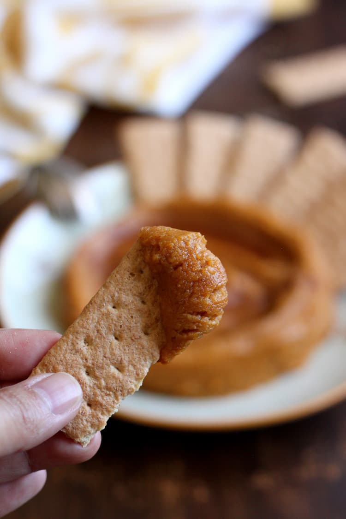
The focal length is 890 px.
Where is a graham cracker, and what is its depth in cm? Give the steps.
Location: (137, 322)
Edge pixels: (62, 429), (204, 239)
Size in the image = √((204 - 62)² + (429 - 239)²) = 237 px
Actual size ≈ 6.6 cm
Distance from the camera = focal length · actual size / size in the image = 890 · 6.6 / 237 = 24.8 cm
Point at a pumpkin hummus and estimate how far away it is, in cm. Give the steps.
Location: (253, 290)
Edge pixels: (77, 251), (328, 324)
Size in the image = √((328 - 77)² + (324 - 251)²) = 261 px
Actual size ≈ 12.3 cm
Distance from the camera = focal length · actual size / size in the image = 890 · 12.3 / 261 = 41.9 cm
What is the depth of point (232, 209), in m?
0.458
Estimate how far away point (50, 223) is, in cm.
48.5
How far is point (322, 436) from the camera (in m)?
0.363
